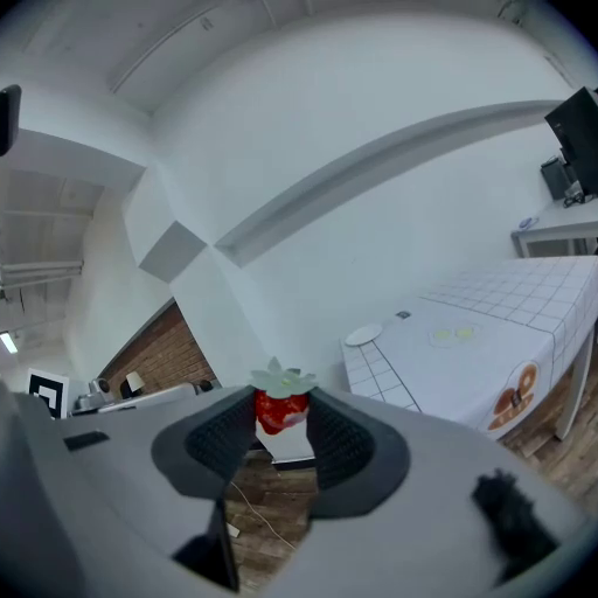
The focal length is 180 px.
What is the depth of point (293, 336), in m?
0.978
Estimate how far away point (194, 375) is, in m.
1.298
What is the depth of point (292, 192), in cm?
76.9
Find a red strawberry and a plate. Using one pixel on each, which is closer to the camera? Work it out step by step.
Red strawberry: pixel (284, 411), depth ≈ 9.4 cm
Plate: pixel (362, 335), depth ≈ 65.0 cm
Comparison: 9.4 < 65.0
Closer to the camera: red strawberry
